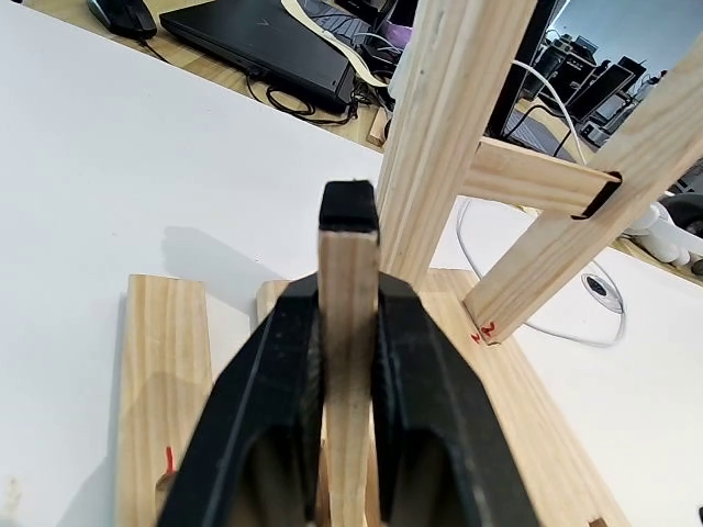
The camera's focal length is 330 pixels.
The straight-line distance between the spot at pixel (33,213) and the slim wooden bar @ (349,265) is 238 mm.
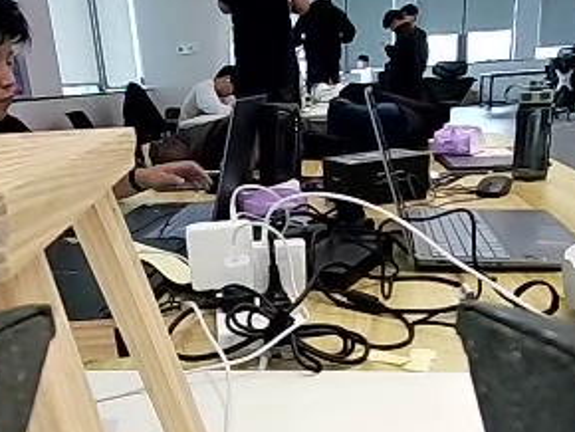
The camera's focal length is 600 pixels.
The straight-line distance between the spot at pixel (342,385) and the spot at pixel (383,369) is 61 mm.
